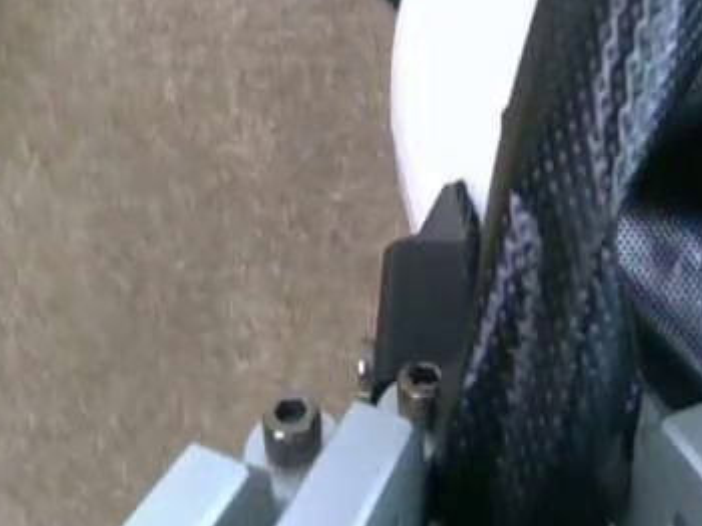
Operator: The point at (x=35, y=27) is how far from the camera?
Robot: Approx. 39.4 cm
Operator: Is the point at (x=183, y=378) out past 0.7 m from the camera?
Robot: No
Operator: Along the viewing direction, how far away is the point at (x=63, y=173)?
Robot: Approx. 38.3 cm
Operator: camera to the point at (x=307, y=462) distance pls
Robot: Approx. 9.4 cm
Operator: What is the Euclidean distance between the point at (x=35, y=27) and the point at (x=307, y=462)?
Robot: Approx. 37.0 cm
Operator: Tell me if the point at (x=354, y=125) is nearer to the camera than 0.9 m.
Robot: Yes
